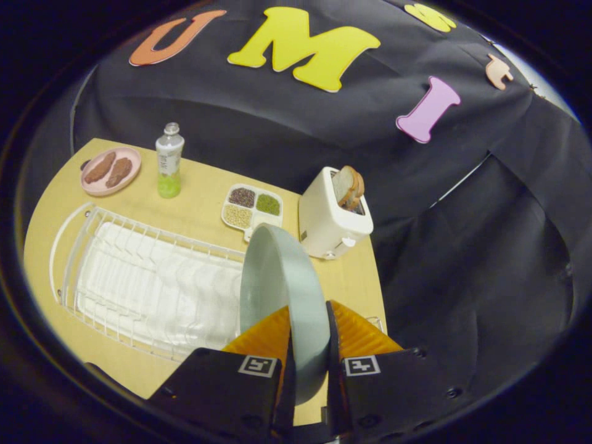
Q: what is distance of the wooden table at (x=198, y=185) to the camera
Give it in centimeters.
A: Estimated at 53.4 centimeters.
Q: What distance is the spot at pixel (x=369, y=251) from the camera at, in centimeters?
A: The spot at pixel (x=369, y=251) sits about 66.1 centimeters away.
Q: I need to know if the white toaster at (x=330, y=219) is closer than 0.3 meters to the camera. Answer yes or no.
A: No.
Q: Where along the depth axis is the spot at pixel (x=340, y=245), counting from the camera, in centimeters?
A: That's 47.7 centimeters.
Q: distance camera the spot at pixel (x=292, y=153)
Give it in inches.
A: I'd say 25.2 inches.
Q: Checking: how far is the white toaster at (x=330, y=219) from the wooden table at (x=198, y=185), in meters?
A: 0.401 meters or so.
